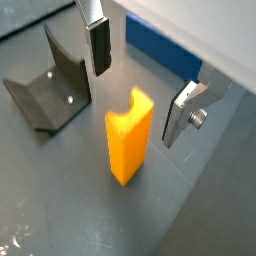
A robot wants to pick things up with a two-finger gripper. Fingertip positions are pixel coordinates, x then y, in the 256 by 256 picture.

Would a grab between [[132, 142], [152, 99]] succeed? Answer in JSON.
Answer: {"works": false, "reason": "finger_hits_object"}

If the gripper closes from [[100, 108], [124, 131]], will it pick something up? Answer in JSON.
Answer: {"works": false, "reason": "finger_hits_object"}

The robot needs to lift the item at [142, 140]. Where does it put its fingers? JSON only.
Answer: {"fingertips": [[104, 168], [154, 108]]}

